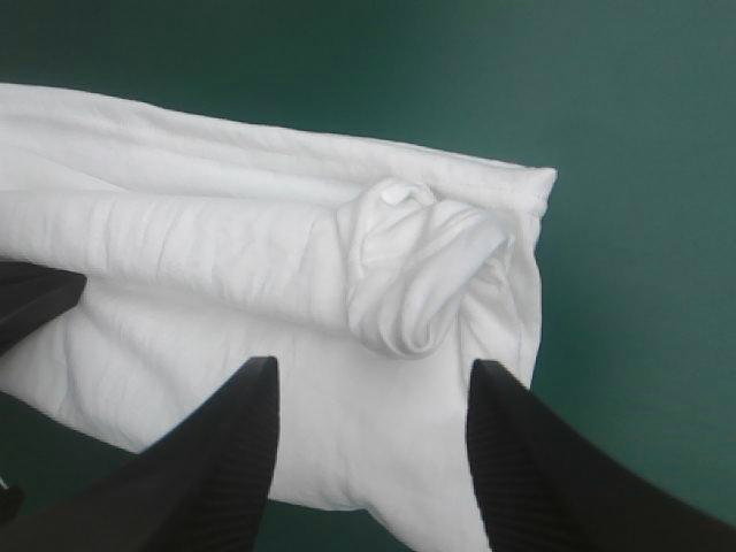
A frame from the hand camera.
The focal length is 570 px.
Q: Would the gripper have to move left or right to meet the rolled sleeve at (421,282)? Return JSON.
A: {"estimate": "right"}
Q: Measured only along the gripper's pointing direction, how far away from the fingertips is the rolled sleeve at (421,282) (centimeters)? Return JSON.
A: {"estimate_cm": 5.4}
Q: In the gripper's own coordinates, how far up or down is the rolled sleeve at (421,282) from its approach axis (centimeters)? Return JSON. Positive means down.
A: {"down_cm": -0.3}
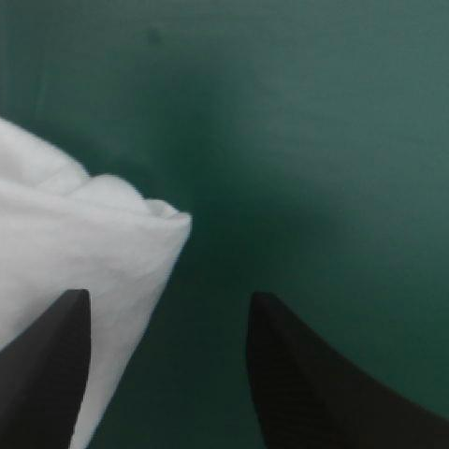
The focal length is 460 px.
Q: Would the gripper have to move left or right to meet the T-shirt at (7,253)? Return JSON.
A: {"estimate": "left"}
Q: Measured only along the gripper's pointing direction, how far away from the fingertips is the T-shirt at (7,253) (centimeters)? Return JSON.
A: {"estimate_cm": 2.5}
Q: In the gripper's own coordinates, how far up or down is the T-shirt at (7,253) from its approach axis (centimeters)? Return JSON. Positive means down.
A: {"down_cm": -0.8}
